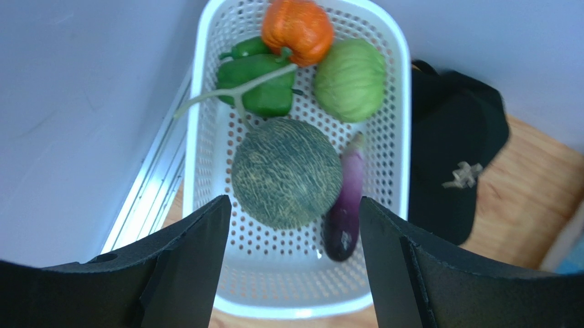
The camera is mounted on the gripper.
- nearer the camera? pixel (54, 284) or pixel (436, 95)
Answer in JSON.
- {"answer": "pixel (54, 284)"}
- Give me the depth of the white basket near (396, 136). (in millimeters) Answer in JSON.
- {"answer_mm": 357}
- From this vantage point, how far off is the purple eggplant near (344, 205)? (in millimeters) Answer in JSON.
- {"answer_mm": 374}
- Between pixel (424, 65) and pixel (417, 150), which is nearer the lens? Answer in JSON.
- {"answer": "pixel (417, 150)"}
- Estimate the distance that separates pixel (117, 209) and the white basket near (396, 136). (in millimeters) Answer in JSON.
- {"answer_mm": 358}
- Which of pixel (513, 218) and pixel (117, 209) is at the front, depth-wise? Answer in JSON.
- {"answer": "pixel (117, 209)"}
- What depth would a depth sensor at the camera report for pixel (172, 92)? (in millimeters) Answer in JSON.
- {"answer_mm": 398}
- Estimate, in the real 3D scene, the distance from the purple eggplant near (344, 205) to pixel (417, 150). (in millimeters) Answer in JSON.
- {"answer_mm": 114}
